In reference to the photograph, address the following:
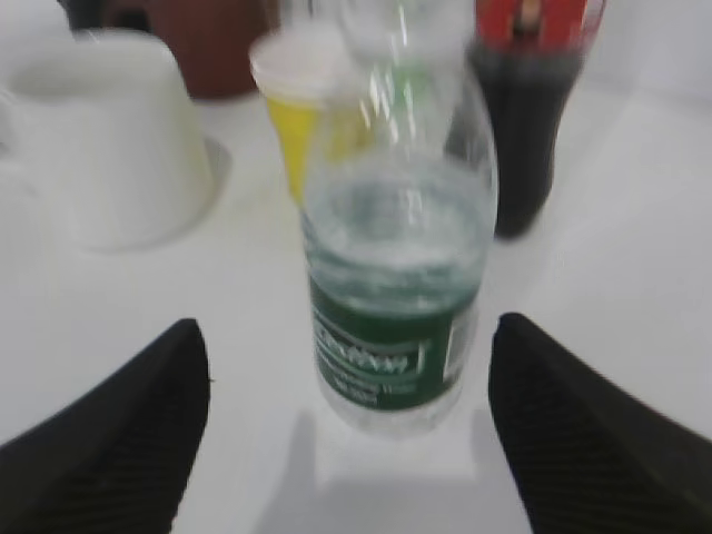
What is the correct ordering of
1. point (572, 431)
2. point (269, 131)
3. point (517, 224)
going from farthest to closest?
1. point (269, 131)
2. point (517, 224)
3. point (572, 431)

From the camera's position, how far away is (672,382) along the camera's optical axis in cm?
22.5

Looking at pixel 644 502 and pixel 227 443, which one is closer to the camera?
pixel 644 502

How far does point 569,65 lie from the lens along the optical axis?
0.754 ft

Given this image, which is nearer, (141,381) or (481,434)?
(141,381)

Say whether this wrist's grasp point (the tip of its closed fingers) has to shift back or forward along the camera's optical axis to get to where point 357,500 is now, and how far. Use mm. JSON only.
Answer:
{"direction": "forward", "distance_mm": 70}

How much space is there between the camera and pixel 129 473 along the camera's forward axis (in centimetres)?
8.2

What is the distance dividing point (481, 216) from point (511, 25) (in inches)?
4.52

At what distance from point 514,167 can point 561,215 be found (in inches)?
2.69

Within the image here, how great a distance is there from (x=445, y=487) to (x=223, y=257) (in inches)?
6.47

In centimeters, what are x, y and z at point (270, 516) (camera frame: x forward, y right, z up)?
(18.8, -3.0, -9.2)

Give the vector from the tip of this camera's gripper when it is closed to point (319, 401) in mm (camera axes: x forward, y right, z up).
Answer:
(102, -15, -38)

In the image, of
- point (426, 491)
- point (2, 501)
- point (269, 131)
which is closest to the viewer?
point (2, 501)

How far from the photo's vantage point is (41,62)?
0.286 m

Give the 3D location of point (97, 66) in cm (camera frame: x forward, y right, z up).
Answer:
(30.6, -14.5, 10.0)

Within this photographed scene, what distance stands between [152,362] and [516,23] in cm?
19.0

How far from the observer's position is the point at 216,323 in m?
0.257

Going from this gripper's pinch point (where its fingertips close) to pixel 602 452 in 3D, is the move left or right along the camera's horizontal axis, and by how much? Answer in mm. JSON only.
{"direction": "right", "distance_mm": 34}

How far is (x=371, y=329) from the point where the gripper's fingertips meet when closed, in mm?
23

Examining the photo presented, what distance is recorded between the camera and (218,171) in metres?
0.360

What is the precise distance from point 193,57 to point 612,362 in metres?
0.350

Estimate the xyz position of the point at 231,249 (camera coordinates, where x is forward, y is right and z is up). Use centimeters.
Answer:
(29.8, -6.9, -0.2)

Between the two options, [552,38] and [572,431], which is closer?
[572,431]

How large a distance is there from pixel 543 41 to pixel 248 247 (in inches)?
6.93

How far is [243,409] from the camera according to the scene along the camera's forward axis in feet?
0.723

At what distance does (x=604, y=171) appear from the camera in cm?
34.7

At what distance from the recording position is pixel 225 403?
8.78 inches
